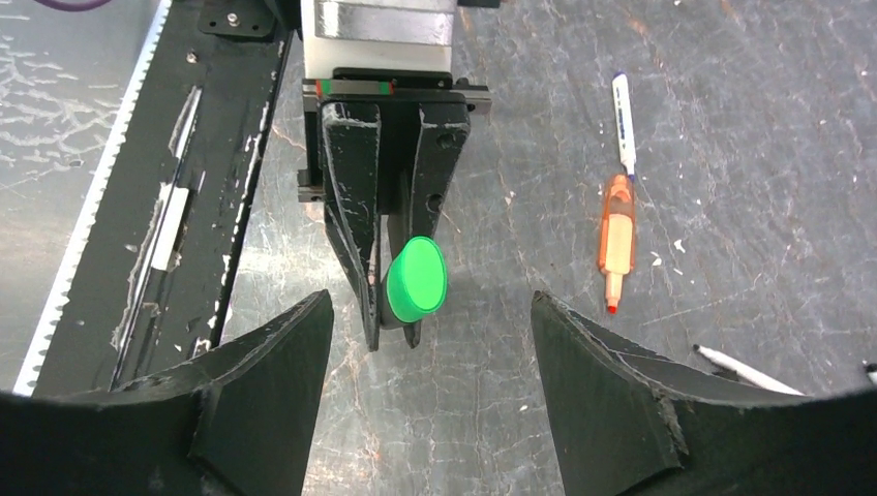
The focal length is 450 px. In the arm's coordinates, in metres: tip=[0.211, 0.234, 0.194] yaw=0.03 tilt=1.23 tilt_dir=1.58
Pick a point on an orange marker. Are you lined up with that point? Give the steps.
Orange marker: at (620, 217)
Going straight down, the gripper lands at: (431, 299)
Error right in the image ≈ 0.156 m
Error up in the image ≈ 0.108 m
Image right, in the arm's axes = (cos(yaw), sin(yaw)) = (cos(0.03), sin(0.03)) = (1.000, 0.030)
Image up, in the arm's axes = (-sin(yaw), cos(yaw)) = (-0.030, 1.000)
Move = error right × image right + error up × image up = 0.156 × (1.000, 0.030) + 0.108 × (-0.030, 1.000) = (0.153, 0.113) m
New position = tip + move = (0.211, 0.234) + (0.153, 0.113) = (0.364, 0.347) m
Length of the move = √(0.153² + 0.113²) = 0.190 m
Lined up (within 0.02 m)? 0.190 ≥ 0.02, so no
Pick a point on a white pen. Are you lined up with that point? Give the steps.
White pen: at (620, 82)
Going straight down, the gripper lands at: (431, 299)
Error right in the image ≈ 0.180 m
Error up in the image ≈ 0.248 m
Image right, in the arm's axes = (cos(yaw), sin(yaw)) = (cos(0.03), sin(0.03)) = (1.000, 0.030)
Image up, in the arm's axes = (-sin(yaw), cos(yaw)) = (-0.030, 1.000)
Move = error right × image right + error up × image up = 0.180 × (1.000, 0.030) + 0.248 × (-0.030, 1.000) = (0.173, 0.253) m
New position = tip + move = (0.211, 0.234) + (0.173, 0.253) = (0.384, 0.487) m
Length of the move = √(0.173² + 0.253²) = 0.306 m
Lined up (within 0.02 m)? 0.306 ≥ 0.02, so no
